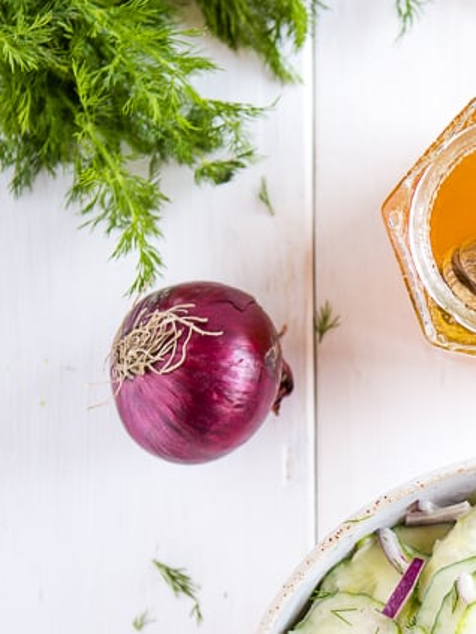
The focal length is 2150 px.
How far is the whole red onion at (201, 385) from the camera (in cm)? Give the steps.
Endpoints: (110, 376), (293, 376)
Real size ≈ 5.7 cm
Size in pixels = 293 - 110 = 183 px
Distance = focal length × real size / size in pixels = 2150 × 5.7 / 183 = 67.0 cm
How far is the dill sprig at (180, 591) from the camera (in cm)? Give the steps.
Endpoints: (154, 560), (201, 621)
Real size ≈ 2.6 cm
Size in pixels = √((201 - 154)² + (621 - 560)²) = 77 px
Distance = focal length × real size / size in pixels = 2150 × 2.6 / 77 = 72.6 cm
